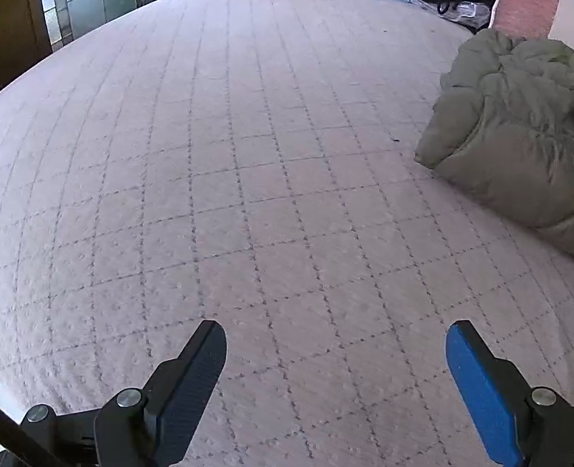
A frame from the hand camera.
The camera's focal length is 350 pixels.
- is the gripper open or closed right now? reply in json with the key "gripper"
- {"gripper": "open"}
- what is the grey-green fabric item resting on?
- the grey-green fabric item is on the quilted bedspread.
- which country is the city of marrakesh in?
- marrakesh is in morocco.
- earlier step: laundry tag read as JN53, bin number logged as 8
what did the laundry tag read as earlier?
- the laundry tag read as JN53.
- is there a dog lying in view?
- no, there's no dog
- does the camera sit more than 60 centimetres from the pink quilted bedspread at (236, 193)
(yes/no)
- No.
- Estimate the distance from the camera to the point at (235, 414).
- About 15.6 centimetres.
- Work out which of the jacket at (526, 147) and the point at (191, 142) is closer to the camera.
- The jacket at (526, 147).
